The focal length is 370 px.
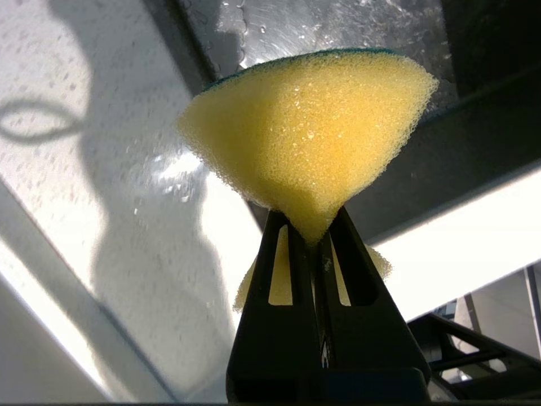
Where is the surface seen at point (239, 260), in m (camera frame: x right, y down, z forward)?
(-0.027, 0.052, 0.329)

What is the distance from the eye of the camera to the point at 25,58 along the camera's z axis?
0.260 meters

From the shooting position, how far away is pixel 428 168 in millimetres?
410

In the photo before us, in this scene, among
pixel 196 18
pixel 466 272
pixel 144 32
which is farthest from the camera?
pixel 196 18

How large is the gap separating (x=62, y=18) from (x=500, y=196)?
0.392 meters

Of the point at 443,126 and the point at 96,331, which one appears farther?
the point at 443,126

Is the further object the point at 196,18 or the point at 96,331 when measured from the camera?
the point at 196,18

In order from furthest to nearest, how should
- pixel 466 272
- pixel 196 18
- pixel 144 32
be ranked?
pixel 196 18, pixel 466 272, pixel 144 32

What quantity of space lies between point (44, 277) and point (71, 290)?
2.9 centimetres

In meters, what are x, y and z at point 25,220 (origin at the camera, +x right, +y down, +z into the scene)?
(-0.189, 0.014, 0.281)

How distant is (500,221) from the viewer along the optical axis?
34.7 cm

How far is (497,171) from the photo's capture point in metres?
0.350

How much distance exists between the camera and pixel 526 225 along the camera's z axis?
0.353 meters

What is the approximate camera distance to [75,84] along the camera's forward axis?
0.885 ft

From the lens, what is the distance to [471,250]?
13.85 inches

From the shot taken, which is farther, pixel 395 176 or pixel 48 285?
pixel 395 176

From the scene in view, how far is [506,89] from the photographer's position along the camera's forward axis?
0.505 m

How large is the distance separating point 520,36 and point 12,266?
2.127 feet

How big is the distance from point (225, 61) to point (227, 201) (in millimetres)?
278

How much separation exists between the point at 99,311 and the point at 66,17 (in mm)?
233

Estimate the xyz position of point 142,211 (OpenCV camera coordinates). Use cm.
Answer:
(-10.6, 0.7, 30.4)

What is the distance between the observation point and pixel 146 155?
291mm
